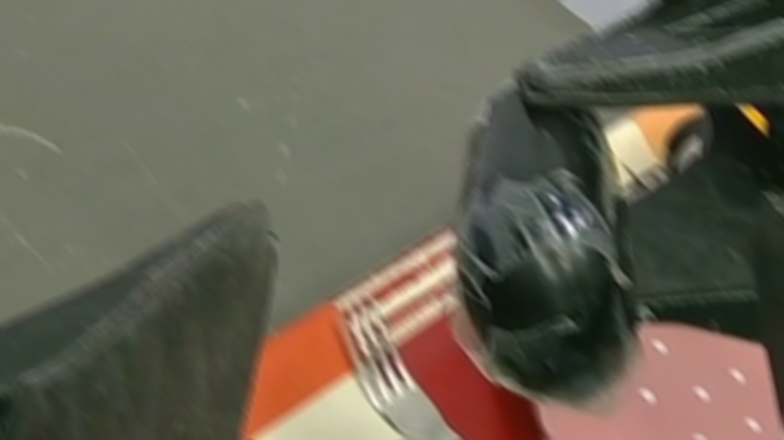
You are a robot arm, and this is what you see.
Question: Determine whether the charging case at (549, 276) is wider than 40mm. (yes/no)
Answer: no

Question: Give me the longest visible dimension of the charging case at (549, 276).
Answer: 48mm

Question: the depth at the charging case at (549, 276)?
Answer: 135mm

